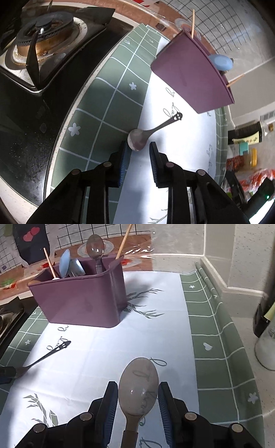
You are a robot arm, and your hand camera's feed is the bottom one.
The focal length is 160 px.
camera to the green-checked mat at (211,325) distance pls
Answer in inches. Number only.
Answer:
10.0
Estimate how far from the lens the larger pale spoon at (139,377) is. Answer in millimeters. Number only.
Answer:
123
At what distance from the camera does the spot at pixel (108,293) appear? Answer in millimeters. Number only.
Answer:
233
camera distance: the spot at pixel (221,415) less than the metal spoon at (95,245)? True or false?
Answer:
True
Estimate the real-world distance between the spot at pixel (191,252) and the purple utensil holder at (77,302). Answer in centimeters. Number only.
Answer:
33.9
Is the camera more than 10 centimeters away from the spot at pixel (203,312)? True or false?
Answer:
True
